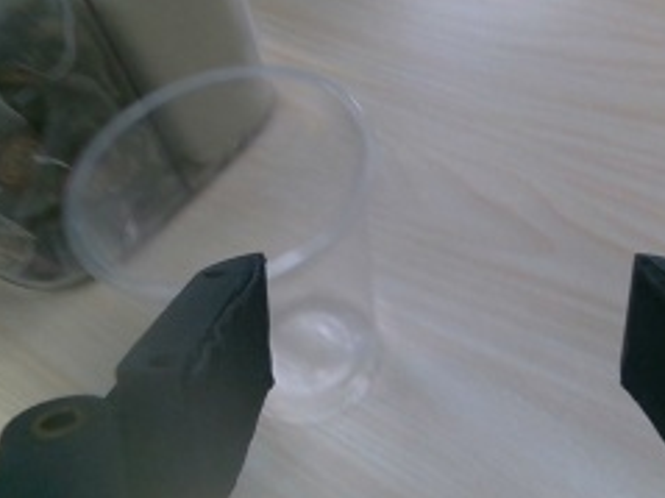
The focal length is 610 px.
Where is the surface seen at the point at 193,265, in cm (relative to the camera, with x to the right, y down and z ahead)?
(-5.6, 0.7, 25.7)

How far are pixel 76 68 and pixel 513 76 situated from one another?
0.187m

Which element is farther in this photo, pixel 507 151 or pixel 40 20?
pixel 507 151

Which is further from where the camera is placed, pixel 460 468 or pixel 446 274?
pixel 446 274

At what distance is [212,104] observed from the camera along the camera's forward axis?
25.9 cm

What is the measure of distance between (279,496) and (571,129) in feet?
0.623

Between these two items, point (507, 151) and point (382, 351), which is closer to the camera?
point (382, 351)

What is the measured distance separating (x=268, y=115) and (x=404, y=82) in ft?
0.223

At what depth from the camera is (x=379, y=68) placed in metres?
0.304

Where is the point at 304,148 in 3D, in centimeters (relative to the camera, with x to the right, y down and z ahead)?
(-1.2, -4.6, 28.2)

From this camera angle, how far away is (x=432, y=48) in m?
0.306

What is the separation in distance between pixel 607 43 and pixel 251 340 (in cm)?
26.7

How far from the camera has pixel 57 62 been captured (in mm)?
203

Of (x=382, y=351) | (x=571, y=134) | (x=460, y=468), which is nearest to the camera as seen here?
(x=460, y=468)

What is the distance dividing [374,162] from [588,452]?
14.7 centimetres

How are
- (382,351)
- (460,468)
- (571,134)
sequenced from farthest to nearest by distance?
1. (571,134)
2. (382,351)
3. (460,468)

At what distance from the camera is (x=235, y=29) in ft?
0.820

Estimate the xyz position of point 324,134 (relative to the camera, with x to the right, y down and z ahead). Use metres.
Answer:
(-0.003, -0.053, 0.285)

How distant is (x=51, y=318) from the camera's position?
0.247m

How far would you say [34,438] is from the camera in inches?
2.62

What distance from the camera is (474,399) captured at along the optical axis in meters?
0.202

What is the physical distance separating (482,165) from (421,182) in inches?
1.08

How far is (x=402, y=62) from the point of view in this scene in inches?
11.96
